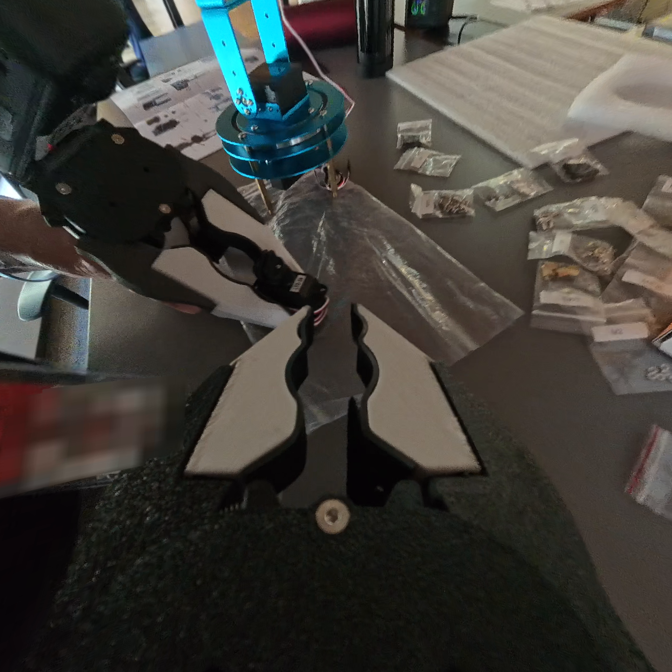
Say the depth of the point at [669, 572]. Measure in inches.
5 in
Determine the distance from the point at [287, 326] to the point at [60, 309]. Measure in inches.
96 in
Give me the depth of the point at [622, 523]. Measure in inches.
5 in
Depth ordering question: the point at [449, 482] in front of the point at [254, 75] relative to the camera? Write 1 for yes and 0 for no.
1
